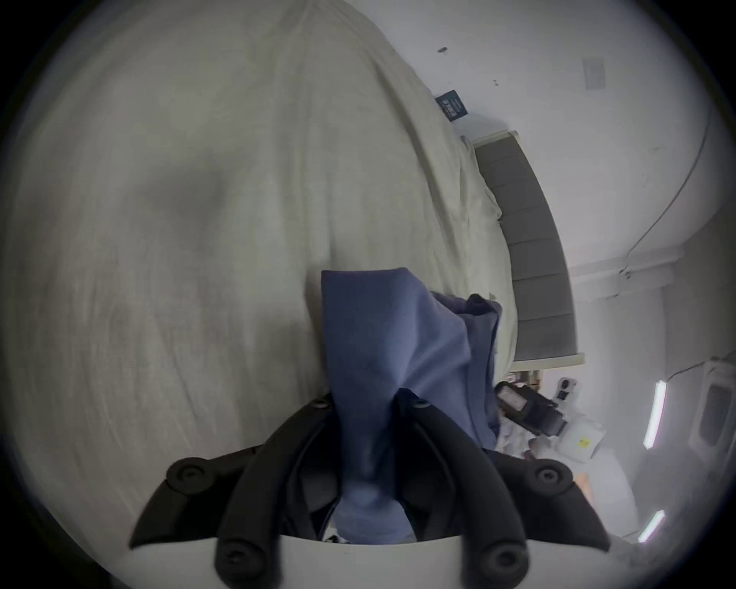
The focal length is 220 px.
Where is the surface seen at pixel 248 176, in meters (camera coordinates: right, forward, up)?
(-0.052, 0.077, 0.052)

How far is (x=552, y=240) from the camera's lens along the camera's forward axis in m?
0.677

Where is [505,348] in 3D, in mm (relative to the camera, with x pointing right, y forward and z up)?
(464, 636, -181)

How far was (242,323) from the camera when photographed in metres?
0.073

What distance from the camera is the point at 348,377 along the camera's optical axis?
0.091m

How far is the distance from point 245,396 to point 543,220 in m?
1.085

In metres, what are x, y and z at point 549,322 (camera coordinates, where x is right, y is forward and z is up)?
(0.703, 0.655, -0.107)

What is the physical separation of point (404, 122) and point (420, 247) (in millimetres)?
184

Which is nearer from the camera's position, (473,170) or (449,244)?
(449,244)

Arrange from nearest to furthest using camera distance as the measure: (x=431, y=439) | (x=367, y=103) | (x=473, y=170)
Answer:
(x=431, y=439)
(x=367, y=103)
(x=473, y=170)

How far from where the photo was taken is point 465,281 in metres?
0.316

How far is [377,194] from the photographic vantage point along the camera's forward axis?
6.19 inches

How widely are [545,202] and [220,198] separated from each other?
1.120m

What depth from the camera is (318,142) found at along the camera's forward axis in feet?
0.369

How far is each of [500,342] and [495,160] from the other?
919 mm

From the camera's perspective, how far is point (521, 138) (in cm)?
88.0

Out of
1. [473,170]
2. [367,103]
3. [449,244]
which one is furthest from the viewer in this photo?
[473,170]

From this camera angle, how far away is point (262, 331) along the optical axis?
3.15 inches

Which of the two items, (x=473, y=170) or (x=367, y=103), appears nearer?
(x=367, y=103)

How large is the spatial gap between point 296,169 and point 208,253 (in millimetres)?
64

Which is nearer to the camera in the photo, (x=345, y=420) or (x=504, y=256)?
(x=345, y=420)

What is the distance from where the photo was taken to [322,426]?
0.072 meters

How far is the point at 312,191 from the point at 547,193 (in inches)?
80.35
